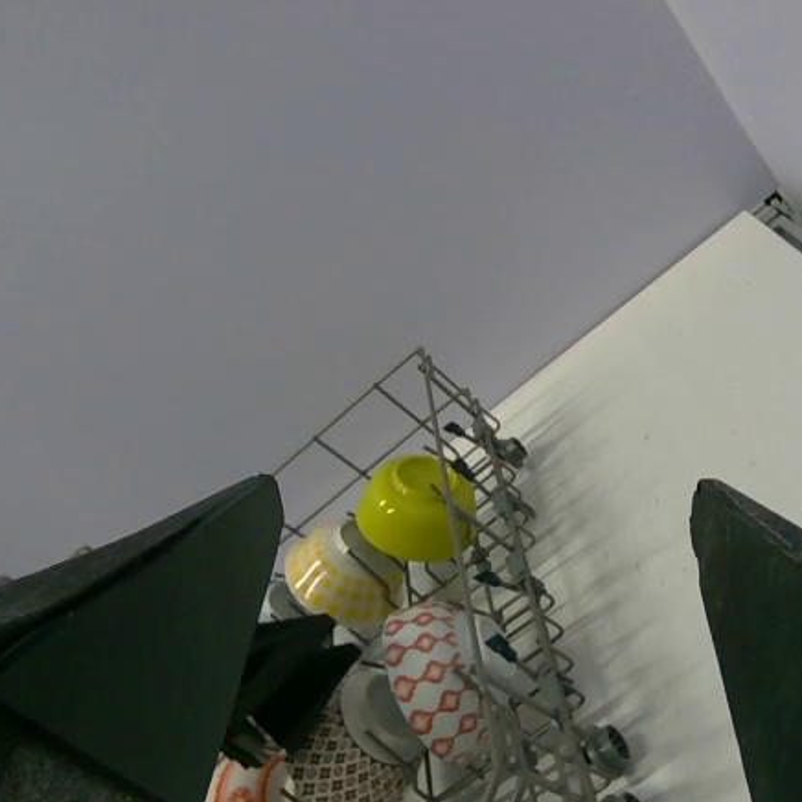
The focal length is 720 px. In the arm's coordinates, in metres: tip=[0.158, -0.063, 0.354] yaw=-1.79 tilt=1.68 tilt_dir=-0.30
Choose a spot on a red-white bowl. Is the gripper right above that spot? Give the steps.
Red-white bowl: pixel (438, 677)
Spot straight below the gripper: right of the picture
Error right in the picture ~ -0.244 m
Error up in the picture ~ 0.130 m
Picture right, in the arm's axes = (cos(yaw), sin(yaw)) = (cos(-1.79), sin(-1.79)) = (-0.217, -0.976)
Picture up, in the arm's axes = (-sin(yaw), cos(yaw)) = (0.976, -0.217)
Move = error right * picture right + error up * picture up = -0.244 * (-0.217, -0.976) + 0.130 * (0.976, -0.217) = (0.180, 0.210) m
Goal = tip + move = (0.158, -0.063) + (0.180, 0.210) = (0.338, 0.147) m
Length of the move = sqrt(0.180**2 + 0.210**2) = 0.277 m
Lined up (within 0.02 m)? 0.277 >= 0.02, so no
